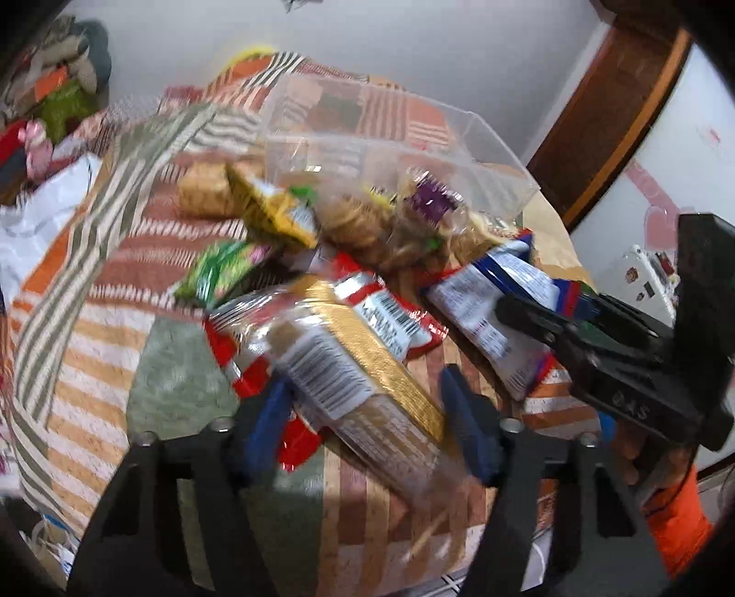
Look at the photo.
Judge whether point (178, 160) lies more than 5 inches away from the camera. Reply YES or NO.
YES
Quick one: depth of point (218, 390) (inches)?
roughly 5.1 inches
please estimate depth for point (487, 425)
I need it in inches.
roughly 3.0 inches
